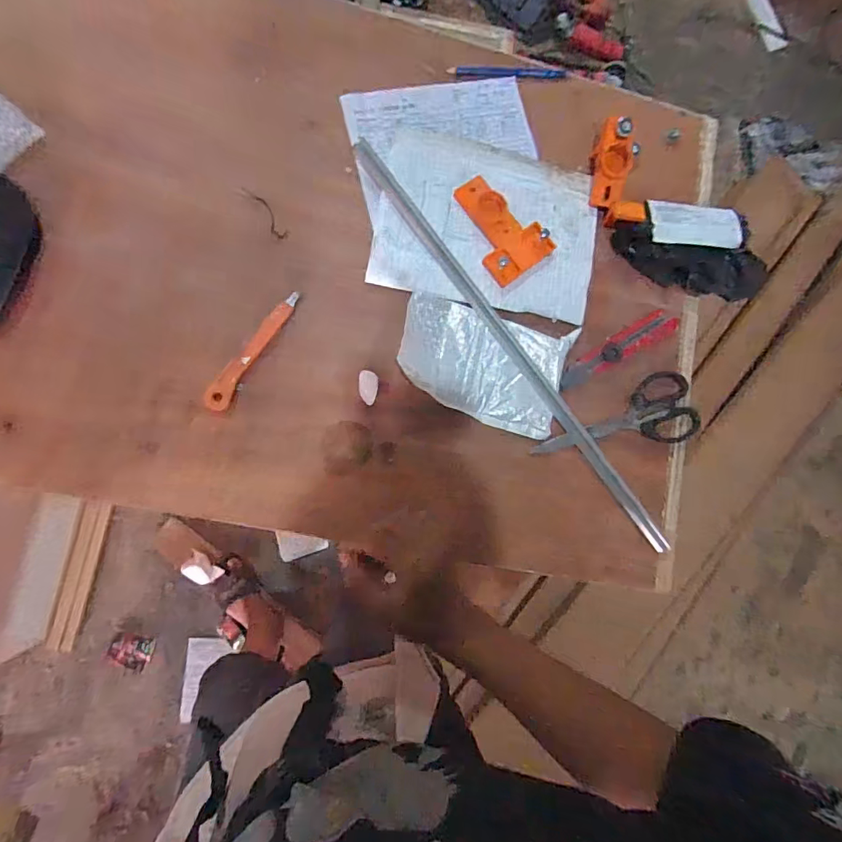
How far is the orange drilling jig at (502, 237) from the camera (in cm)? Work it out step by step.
Opposite edges: (467, 181), (531, 269)
Actual span parallel to the image plane ≈ 11.8 cm
Apparent span = sqrt((531 - 467)^2 + (269 - 181)^2) = 109 px
Focal length ≈ 470 px
Distance from the camera = focal length * actual span / apparent span = 470 * 11.8 / 109 = 50.9 cm
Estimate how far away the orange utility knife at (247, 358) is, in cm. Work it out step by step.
Opposite edges: (293, 292), (211, 411)
Actual span parallel to the image plane ≈ 14.5 cm
Apparent span = sqrt((293 - 211)^2 + (411 - 292)^2) = 145 px
Distance from the camera = focal length * actual span / apparent span = 470 * 14.5 / 145 = 47.0 cm
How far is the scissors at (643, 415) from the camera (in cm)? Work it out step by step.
Opposite edges: (538, 444), (697, 432)
Actual span parallel to the image plane ≈ 18.0 cm
Apparent span = sqrt((697 - 538)^2 + (444 - 432)^2) = 159 px
Distance from the camera = focal length * actual span / apparent span = 470 * 18.0 / 159 = 53.2 cm
